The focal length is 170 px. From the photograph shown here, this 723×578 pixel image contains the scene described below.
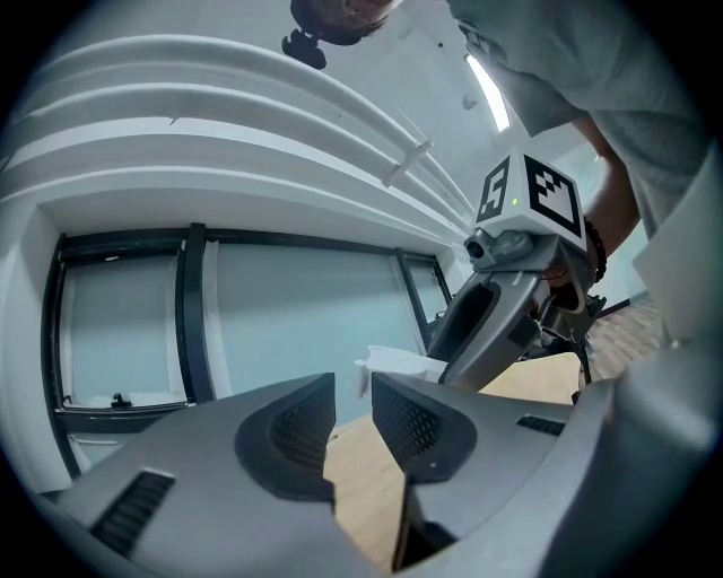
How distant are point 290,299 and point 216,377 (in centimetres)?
56.5

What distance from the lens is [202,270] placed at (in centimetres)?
68.0

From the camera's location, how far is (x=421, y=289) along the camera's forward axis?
6.281 feet

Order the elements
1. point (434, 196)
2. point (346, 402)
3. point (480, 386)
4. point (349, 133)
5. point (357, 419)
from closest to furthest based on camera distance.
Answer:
point (480, 386), point (357, 419), point (349, 133), point (346, 402), point (434, 196)

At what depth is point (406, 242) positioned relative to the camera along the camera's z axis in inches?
66.79

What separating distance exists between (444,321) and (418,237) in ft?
5.54

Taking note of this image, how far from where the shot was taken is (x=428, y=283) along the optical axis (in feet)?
6.84

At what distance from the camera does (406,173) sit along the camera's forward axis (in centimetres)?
101.5

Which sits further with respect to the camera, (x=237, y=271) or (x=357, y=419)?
(x=237, y=271)

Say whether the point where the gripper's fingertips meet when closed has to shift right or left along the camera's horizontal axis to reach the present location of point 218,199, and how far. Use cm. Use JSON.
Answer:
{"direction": "left", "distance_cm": 63.2}

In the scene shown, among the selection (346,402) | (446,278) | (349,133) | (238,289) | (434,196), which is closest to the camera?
(349,133)

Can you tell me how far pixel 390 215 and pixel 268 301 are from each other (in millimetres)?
1170

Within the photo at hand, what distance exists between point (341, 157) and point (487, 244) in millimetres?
942

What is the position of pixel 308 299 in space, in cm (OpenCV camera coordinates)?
(-30.5, 6.6, 103.6)

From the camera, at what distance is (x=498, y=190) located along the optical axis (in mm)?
101

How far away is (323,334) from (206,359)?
2.093 feet

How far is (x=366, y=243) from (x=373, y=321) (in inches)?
26.96

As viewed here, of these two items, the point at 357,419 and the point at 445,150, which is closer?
the point at 357,419

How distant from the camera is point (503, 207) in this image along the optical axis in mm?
94

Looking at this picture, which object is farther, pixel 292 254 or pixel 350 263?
pixel 350 263

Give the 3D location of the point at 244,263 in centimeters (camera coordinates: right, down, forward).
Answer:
(-63.6, -14.4, 84.8)

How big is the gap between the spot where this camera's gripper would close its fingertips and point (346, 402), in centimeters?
105.1

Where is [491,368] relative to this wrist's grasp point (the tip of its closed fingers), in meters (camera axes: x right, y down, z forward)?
(0.076, -0.004, -0.026)

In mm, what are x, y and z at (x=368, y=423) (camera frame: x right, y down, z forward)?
(40, 495, 527)

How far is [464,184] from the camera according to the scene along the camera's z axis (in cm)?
215.4

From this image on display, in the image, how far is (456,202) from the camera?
61.11 inches

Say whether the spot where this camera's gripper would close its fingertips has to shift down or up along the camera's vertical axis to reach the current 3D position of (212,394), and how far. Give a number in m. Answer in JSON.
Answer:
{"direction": "down", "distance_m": 0.381}
